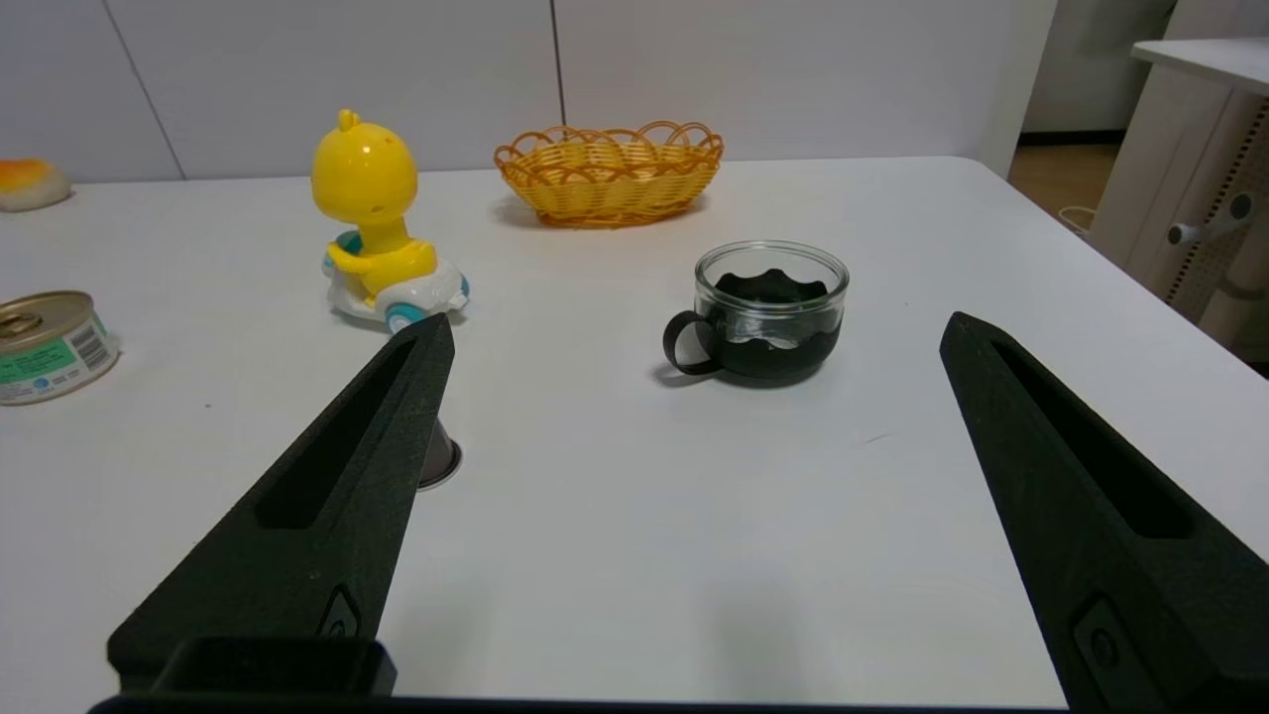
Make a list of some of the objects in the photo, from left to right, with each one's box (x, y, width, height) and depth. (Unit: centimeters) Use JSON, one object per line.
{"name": "tin can", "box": [0, 291, 119, 115], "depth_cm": 34.5}
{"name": "yellow duck toy", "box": [311, 109, 127, 198], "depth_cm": 33.8}
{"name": "yellow wicker basket", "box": [494, 121, 230, 107], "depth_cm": 52.1}
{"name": "glass cup", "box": [663, 240, 187, 139], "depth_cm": 30.5}

